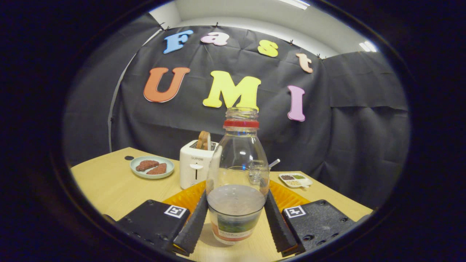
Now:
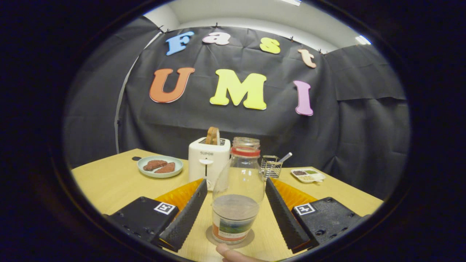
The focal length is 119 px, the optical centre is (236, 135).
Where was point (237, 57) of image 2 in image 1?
[234, 59]
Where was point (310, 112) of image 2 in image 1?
[302, 118]
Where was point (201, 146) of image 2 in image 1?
[192, 151]
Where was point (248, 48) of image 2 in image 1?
[245, 50]
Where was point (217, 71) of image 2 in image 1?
[212, 72]
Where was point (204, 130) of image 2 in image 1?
[195, 132]
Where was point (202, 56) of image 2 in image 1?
[198, 56]
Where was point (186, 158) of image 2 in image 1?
[177, 160]
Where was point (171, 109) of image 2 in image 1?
[164, 109]
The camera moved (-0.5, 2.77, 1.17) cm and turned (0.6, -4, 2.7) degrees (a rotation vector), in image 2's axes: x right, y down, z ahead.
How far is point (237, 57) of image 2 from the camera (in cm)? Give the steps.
In image 1: (234, 59)
Lens distortion: too large to triangulate
Depth ≈ 66.8 cm
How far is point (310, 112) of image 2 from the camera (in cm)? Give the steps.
In image 1: (302, 118)
Lens distortion: too large to triangulate
Depth ≈ 70.5 cm
